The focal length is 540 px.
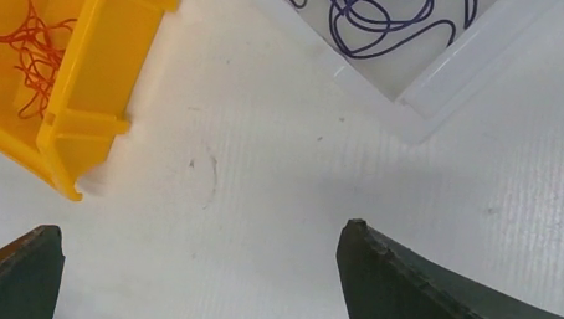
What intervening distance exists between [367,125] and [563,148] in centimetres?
9.7

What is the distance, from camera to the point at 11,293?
10.1cm

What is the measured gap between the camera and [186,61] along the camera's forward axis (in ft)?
1.15

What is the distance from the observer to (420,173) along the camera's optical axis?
0.31 metres

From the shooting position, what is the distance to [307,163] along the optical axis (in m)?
0.33

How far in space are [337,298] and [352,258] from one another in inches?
7.54

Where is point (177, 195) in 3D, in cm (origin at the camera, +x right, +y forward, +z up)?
(-7.3, 35.3, -2.4)

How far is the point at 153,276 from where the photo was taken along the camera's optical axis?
1.172ft

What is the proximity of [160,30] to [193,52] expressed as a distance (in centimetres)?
3.0

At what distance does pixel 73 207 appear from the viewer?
1.235 ft

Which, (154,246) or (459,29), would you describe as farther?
(154,246)

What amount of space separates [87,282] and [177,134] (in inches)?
5.13

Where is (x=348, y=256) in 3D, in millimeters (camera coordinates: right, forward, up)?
(16, 143, -25)

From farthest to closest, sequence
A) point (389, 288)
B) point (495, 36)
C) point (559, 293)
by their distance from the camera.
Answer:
point (559, 293), point (495, 36), point (389, 288)

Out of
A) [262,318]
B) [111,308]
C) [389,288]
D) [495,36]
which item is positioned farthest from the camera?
[111,308]

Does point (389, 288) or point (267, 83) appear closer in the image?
point (389, 288)

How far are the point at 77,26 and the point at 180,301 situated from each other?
7.40 inches

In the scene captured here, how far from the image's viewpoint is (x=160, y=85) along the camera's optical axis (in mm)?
357

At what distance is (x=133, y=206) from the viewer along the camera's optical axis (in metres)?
0.36

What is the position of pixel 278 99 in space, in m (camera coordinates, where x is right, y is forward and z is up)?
(-0.005, 0.333, 0.037)

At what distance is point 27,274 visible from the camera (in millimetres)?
111

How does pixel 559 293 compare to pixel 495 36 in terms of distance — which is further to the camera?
pixel 559 293

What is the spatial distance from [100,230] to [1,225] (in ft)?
0.32
